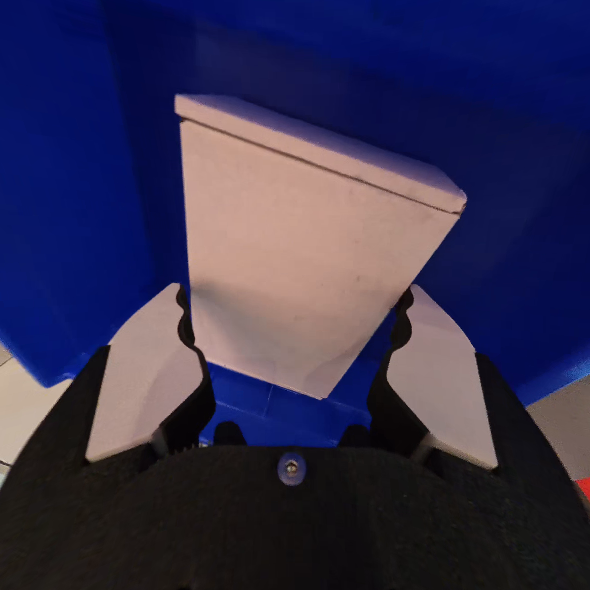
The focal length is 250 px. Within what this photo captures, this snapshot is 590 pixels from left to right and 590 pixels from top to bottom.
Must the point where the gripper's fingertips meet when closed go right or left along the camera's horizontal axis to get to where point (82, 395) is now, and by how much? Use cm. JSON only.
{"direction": "left", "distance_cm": 5.6}

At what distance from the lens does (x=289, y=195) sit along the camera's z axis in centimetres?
9.4

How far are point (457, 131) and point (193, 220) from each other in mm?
129

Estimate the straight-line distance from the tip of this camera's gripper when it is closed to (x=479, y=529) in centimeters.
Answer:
11.7

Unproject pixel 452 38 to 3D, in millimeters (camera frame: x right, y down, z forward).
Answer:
(62, -101, 97)

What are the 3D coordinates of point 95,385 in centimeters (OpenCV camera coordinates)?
(-5.6, 2.5, 6.9)

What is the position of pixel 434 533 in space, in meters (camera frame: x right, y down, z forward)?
(0.023, 0.040, 0.042)

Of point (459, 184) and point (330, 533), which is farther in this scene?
point (459, 184)

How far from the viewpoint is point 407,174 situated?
0.089 m

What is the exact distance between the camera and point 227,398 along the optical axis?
18.2 cm

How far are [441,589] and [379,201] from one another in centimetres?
9.4

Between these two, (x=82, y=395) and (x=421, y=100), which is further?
(x=421, y=100)

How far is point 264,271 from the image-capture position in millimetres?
118

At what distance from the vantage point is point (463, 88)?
0.348ft

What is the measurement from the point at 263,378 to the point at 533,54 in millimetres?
203

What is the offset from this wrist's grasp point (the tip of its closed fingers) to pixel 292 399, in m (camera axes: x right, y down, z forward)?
(-0.001, 0.089, 0.048)

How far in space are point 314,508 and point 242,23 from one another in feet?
0.568

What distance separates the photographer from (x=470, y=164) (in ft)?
0.402

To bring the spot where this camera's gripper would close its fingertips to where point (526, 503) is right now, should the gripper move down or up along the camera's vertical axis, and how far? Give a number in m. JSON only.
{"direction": "down", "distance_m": 0.049}

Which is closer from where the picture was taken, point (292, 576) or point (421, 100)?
point (292, 576)

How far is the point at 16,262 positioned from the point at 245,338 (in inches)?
4.64

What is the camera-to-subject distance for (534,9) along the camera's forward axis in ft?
0.280

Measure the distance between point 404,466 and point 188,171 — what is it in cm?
11.3

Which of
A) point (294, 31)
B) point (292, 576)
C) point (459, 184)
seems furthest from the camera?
point (459, 184)

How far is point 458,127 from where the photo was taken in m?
0.115

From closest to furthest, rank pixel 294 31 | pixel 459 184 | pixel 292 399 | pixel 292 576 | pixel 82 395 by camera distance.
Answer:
pixel 292 576 → pixel 82 395 → pixel 294 31 → pixel 459 184 → pixel 292 399

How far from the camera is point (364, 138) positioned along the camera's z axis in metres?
0.126
